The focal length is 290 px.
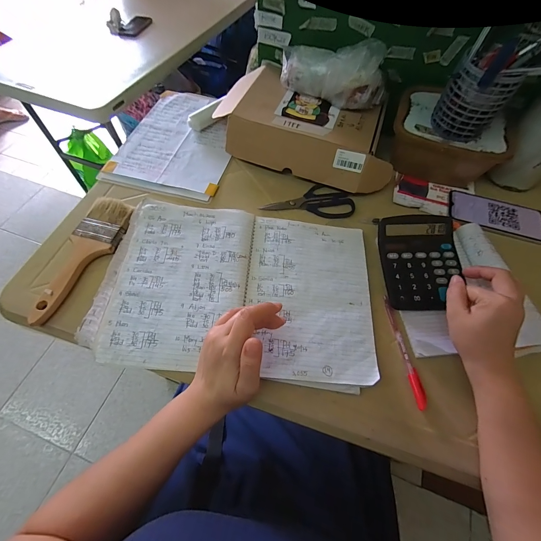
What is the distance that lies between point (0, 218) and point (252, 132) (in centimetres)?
146.8

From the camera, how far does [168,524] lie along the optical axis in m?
0.248

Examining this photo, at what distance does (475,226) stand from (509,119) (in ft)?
0.799

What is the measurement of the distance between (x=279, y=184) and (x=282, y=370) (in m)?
0.331

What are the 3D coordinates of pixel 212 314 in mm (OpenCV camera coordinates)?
(-79, 59, 385)

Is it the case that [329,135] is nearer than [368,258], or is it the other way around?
[368,258]

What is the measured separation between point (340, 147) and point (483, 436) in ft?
1.470

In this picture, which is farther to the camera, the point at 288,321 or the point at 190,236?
the point at 190,236

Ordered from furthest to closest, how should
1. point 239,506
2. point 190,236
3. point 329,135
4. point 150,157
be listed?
point 150,157
point 329,135
point 190,236
point 239,506

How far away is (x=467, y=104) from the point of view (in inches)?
16.69

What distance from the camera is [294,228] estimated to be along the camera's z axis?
0.465m

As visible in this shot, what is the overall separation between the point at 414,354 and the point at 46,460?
1.101 meters

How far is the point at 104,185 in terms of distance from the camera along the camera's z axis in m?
0.516

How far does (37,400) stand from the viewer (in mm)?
945

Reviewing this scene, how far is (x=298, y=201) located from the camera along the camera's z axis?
1.674 feet

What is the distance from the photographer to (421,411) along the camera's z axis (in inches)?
13.80

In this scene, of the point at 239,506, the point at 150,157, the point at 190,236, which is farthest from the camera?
the point at 150,157

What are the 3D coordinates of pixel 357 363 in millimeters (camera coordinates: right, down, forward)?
(112, 120, 369)

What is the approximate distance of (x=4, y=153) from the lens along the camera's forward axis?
5.764 ft

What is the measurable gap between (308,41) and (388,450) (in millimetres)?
690

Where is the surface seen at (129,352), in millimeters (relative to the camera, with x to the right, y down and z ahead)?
(-180, 104, 364)

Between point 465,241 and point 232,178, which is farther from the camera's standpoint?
point 232,178

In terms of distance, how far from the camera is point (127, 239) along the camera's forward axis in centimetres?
44.5
